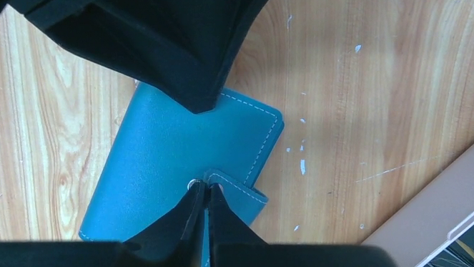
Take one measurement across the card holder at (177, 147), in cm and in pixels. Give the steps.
Actual size ≈ 7.4 cm
Edges: (110, 154), (253, 186)
Size in the image = √((253 - 110)² + (186 - 154)²) = 147 px
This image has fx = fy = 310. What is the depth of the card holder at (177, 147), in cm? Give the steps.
Depth = focal length · actual size / size in the image = 310 · 7.4 / 147 = 15.6 cm
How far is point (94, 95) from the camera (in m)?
0.164
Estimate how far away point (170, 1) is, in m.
0.089
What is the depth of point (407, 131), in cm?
17.4
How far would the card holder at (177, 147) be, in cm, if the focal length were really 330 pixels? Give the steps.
Depth = focal length · actual size / size in the image = 330 · 7.4 / 147 = 16.6 cm
